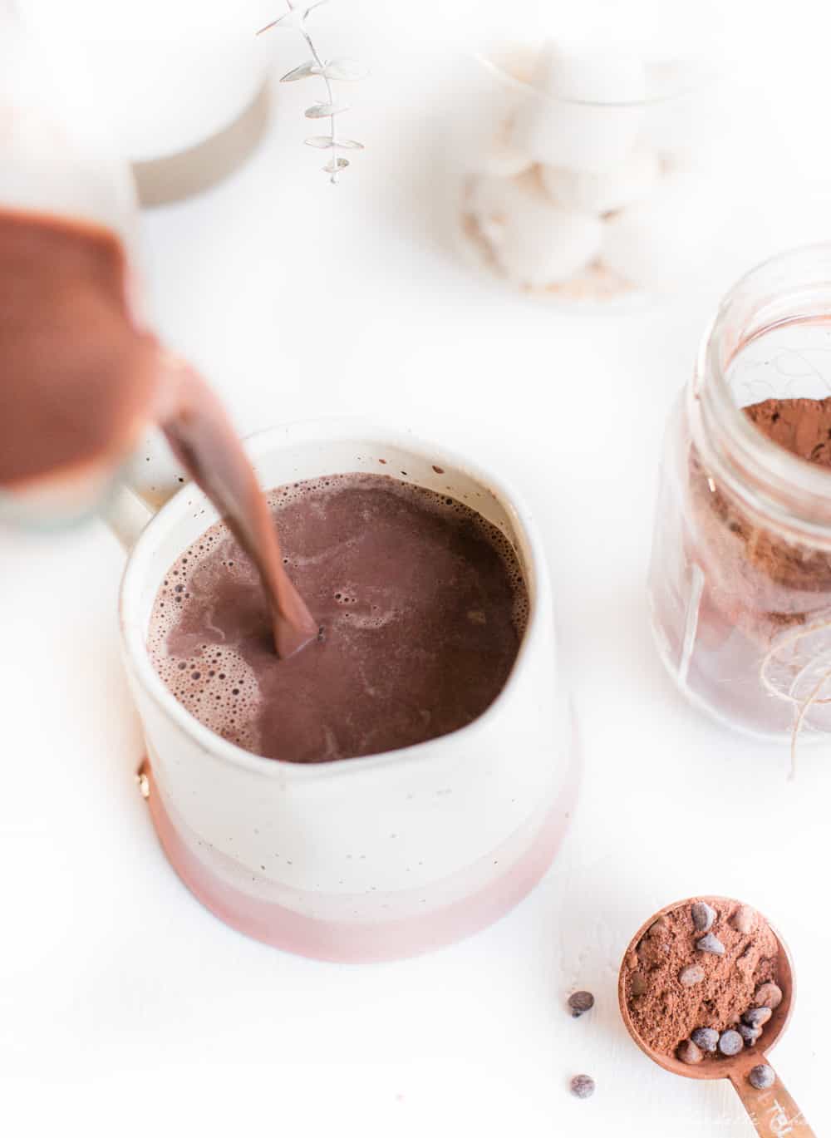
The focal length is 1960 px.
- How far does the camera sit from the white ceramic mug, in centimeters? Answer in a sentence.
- That's 38.9 cm.
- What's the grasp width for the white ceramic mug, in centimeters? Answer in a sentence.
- I'd say 9.2 cm.
